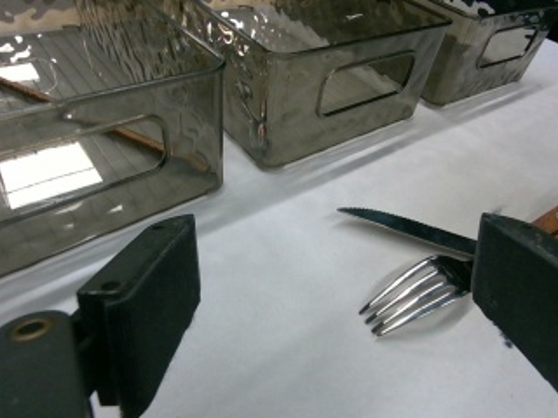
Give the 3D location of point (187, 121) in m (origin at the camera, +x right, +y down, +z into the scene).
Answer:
(-0.042, -0.041, 0.179)

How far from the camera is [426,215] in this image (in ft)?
0.74

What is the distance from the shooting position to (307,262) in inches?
7.65

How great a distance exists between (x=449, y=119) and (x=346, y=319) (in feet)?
0.72

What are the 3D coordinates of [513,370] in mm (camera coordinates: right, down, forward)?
(105, 72, 160)

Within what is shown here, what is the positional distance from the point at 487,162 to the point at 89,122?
0.26 metres

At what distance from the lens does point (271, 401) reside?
0.15 meters

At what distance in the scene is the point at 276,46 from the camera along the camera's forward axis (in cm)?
37.0

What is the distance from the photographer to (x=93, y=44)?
0.33 metres

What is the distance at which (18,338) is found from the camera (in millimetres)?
61

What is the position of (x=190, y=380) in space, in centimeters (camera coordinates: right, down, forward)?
(-3.4, 6.7, 15.0)

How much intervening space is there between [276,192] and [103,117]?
104mm

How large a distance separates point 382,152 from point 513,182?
95mm

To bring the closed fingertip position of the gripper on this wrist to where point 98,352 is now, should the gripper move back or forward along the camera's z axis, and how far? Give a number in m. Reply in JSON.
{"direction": "back", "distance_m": 0.046}

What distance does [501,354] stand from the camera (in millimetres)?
165

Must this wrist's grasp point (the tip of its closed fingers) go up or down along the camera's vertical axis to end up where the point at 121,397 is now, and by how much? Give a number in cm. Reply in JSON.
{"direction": "down", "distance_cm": 2.6}

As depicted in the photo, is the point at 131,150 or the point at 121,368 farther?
the point at 131,150

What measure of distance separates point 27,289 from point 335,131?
0.19 m

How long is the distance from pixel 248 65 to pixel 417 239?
135 mm

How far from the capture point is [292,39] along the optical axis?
38.6 centimetres

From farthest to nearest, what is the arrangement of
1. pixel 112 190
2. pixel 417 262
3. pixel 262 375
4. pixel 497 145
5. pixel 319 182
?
pixel 497 145, pixel 319 182, pixel 417 262, pixel 112 190, pixel 262 375

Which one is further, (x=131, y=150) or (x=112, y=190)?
(x=131, y=150)

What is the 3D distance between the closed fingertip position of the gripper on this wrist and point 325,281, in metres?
0.08

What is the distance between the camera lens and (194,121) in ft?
0.60

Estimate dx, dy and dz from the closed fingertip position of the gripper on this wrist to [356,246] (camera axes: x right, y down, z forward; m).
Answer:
(0.025, 0.013, 0.092)

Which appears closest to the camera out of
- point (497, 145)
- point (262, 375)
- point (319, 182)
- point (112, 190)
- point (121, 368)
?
point (121, 368)
